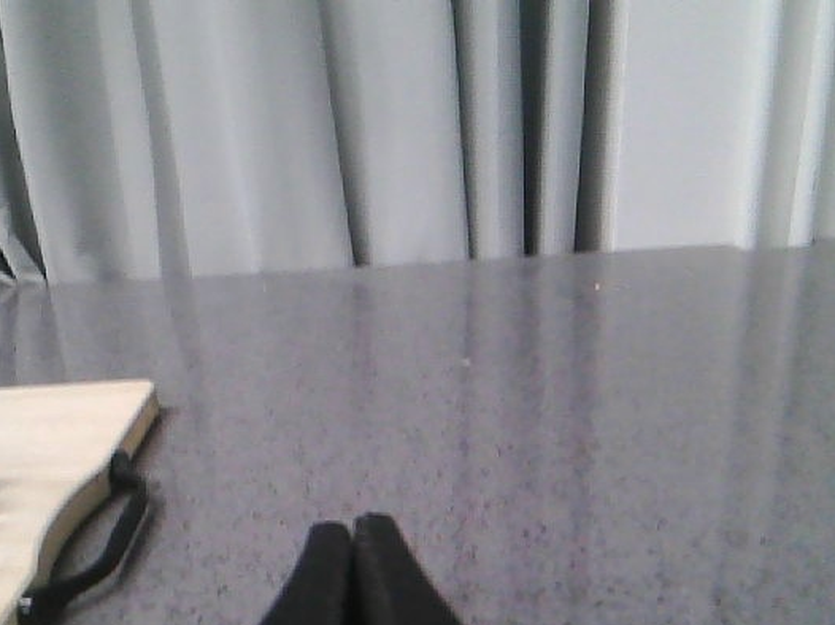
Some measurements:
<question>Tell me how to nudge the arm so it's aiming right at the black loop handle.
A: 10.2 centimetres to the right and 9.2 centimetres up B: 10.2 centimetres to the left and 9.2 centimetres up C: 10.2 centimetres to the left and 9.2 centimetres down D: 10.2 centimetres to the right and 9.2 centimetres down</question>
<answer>C</answer>
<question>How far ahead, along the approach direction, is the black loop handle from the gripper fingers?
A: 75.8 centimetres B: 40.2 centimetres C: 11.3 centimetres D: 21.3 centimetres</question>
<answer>C</answer>
